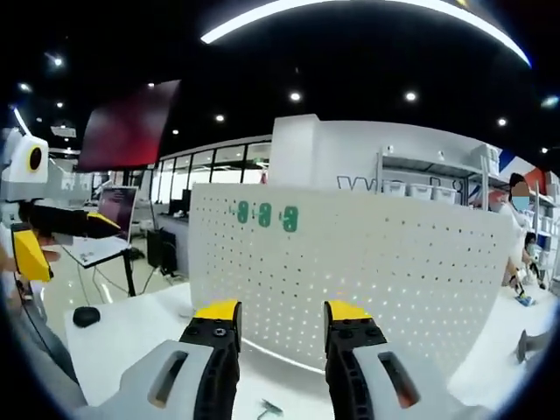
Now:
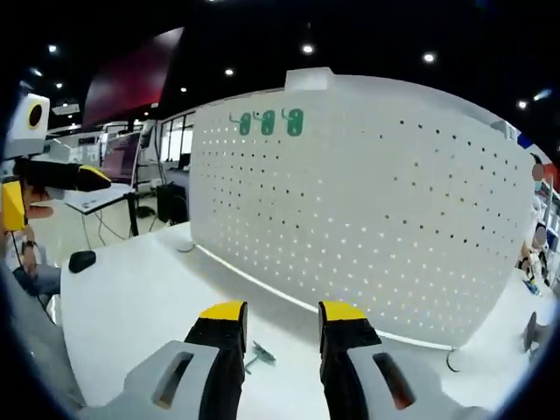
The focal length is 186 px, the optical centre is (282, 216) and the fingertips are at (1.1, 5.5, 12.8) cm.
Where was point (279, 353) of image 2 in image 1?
[286, 407]
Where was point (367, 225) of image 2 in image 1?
[360, 280]
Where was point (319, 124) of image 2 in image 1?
[313, 222]
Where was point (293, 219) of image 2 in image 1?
[291, 290]
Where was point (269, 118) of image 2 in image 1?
[265, 211]
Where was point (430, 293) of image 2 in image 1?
[421, 328]
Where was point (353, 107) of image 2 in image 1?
[343, 207]
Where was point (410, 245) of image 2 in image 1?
[399, 292]
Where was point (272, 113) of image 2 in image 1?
[269, 206]
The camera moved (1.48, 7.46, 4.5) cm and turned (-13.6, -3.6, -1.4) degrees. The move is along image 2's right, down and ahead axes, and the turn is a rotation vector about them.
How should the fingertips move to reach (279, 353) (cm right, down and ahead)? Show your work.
Match in image 1: (286, 407)
Lens distortion: too large to triangulate
Depth by eye ~ 21.5 cm
Right of the camera ~ -0.5 cm
Down from the camera ~ 19.8 cm
From the fingertips = (right, down, depth) - fingertips = (-0.5, 19.8, 21.5) - (1.1, 5.5, 12.8) = (-1.6, 14.3, 8.7) cm
Between the fingers? no
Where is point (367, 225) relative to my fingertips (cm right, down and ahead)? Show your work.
Match in image 1: (360, 280)
Lens distortion: too large to triangulate
Depth by eye ~ 23.3 cm
Right of the camera ~ 11.5 cm
Down from the camera ~ 1.2 cm
From the fingertips = (right, down, depth) - fingertips = (11.5, 1.2, 23.3) - (1.1, 5.5, 12.8) = (10.4, -4.3, 10.5) cm
Between the fingers? no
